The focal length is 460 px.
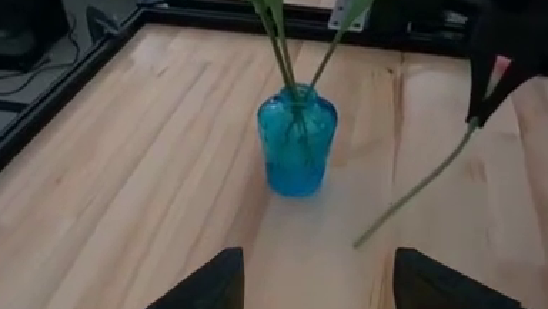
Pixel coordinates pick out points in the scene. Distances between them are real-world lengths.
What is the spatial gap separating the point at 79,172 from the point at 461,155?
39.4 centimetres

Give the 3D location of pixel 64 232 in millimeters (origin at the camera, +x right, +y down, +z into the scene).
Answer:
(-184, 69, 405)

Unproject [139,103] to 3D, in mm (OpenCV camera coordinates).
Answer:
(-160, -59, 557)

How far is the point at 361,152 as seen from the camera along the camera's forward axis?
0.489 meters

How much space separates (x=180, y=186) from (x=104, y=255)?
0.099m

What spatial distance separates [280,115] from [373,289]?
16.3 centimetres

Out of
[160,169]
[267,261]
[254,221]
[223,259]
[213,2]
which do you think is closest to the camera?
[223,259]

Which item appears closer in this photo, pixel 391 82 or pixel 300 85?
pixel 300 85

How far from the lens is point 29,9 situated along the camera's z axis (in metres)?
2.228

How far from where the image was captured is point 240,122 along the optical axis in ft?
1.737

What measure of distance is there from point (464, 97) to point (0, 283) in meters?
0.526

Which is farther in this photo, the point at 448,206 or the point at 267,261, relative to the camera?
the point at 448,206

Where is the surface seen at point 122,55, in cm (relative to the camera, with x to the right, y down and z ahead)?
(-20.9, -13.5, 65.0)

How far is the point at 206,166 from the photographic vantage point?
472mm

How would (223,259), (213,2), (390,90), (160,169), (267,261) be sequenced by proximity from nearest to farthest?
1. (223,259)
2. (267,261)
3. (160,169)
4. (390,90)
5. (213,2)

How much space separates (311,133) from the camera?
398 millimetres

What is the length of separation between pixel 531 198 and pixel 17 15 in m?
2.341

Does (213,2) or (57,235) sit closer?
(57,235)

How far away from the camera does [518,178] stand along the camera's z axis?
45.9 centimetres

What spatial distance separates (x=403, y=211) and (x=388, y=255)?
0.185ft

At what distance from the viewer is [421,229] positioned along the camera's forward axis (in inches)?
16.01

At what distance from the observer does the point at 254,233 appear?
0.402 metres

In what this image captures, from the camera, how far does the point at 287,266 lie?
37.5 centimetres
